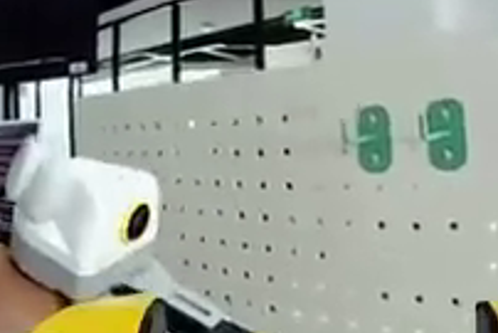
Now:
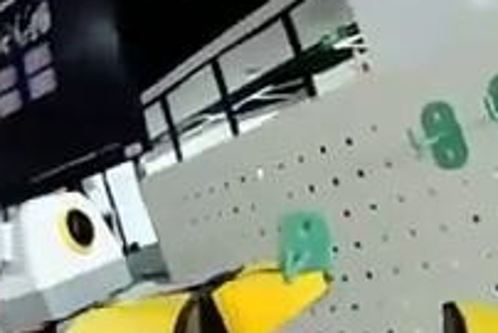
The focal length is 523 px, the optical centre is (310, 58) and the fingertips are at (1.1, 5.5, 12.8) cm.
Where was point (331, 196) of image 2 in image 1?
[252, 164]
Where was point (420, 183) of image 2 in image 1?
[338, 177]
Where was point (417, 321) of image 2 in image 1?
[300, 304]
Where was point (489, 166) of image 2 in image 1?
[408, 180]
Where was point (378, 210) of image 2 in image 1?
[292, 191]
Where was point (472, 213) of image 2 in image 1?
[379, 219]
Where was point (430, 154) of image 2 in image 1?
[356, 152]
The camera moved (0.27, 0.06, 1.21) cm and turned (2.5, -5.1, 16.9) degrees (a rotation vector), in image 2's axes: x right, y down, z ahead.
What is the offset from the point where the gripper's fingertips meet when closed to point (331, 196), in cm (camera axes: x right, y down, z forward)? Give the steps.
Same point in image 1: (252, 164)
Lens distortion: small
Without the rotation = (252, 164) rotated by (-2.5, 5.1, -16.9) degrees = (335, 193)
Shift in x = 335 - 331 = 4 px, too small to triangulate
Estimated depth ≈ 39.0 cm
Right of the camera ≈ 1.6 cm
Down from the camera ≈ 10.5 cm
Offset = (right, down, depth) - fingertips = (1.6, 10.5, 39.0) - (1.1, 5.5, 12.8) = (0.5, 5.0, 26.2) cm
If I closed now, would that point be between the fingertips? no
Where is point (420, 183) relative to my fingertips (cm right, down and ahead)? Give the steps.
Same point in image 1: (338, 177)
Lens distortion: small
Without the rotation = (338, 177) rotated by (-2.5, 5.1, -16.9) degrees = (423, 182)
Shift in x = 423 - 420 = 3 px, too small to triangulate
Estimated depth ≈ 34.0 cm
Right of the camera ≈ 7.4 cm
Down from the camera ≈ 8.4 cm
Offset = (right, down, depth) - fingertips = (7.4, 8.4, 34.0) - (1.1, 5.5, 12.8) = (6.3, 2.9, 21.2) cm
If I closed now, would that point be between the fingertips? no
